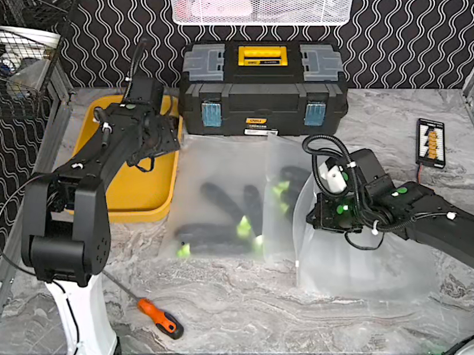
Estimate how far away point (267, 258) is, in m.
0.88
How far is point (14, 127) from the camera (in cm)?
102.2
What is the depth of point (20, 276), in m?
0.90
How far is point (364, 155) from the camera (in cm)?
69.5
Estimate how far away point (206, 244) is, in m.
0.90
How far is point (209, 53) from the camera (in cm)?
105.8
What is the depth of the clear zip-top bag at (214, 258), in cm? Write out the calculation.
Opposite edges: (167, 255), (262, 261)
Real size: about 20.3 cm
Size in pixels = sqrt((262 - 167)^2 + (261 - 255)^2) = 95 px
Focal length: about 430 px
Distance from the camera = focal length * real size / size in pixels = 430 * 20.3 / 95 = 91.9 cm
